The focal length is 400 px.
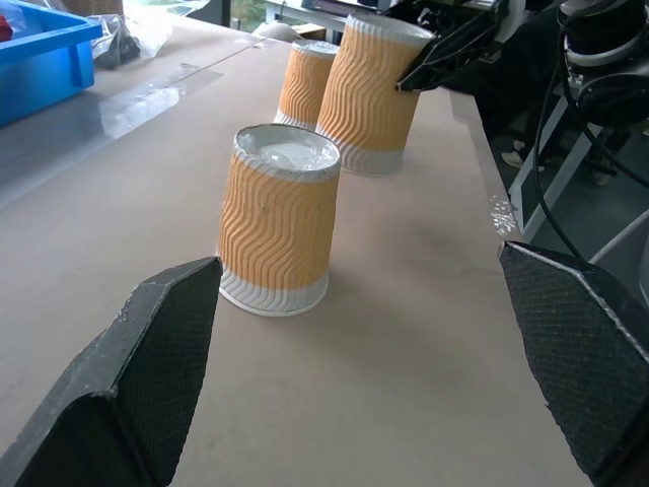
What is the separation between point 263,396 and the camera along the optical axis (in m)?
0.181

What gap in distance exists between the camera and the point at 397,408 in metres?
0.189

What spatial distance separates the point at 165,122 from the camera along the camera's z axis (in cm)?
38.4

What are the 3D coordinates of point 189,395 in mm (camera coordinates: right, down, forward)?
(-27, 30, 79)

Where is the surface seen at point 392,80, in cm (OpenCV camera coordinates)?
(5.2, -12.9, 30.8)

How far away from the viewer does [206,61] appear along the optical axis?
55.2cm

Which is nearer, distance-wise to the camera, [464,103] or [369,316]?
[369,316]

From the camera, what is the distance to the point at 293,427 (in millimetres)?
172

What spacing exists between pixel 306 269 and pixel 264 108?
0.995 ft

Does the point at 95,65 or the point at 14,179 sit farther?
the point at 95,65

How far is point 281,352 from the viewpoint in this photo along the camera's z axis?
0.662 feet

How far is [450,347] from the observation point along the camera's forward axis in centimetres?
22.4

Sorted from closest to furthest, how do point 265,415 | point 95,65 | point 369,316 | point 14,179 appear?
point 265,415
point 369,316
point 14,179
point 95,65

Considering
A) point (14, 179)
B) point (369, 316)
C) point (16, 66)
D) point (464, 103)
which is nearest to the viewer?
point (369, 316)

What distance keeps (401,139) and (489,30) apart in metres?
0.106

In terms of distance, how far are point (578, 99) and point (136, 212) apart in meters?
0.390

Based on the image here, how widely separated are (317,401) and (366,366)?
3.3cm

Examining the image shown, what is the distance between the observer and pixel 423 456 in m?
0.172

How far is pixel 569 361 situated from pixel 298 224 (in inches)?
5.42

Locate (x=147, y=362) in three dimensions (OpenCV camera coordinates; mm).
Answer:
(-28, 19, 63)

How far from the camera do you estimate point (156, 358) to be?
0.217ft

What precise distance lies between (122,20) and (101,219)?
356 mm

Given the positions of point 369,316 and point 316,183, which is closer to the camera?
point 316,183
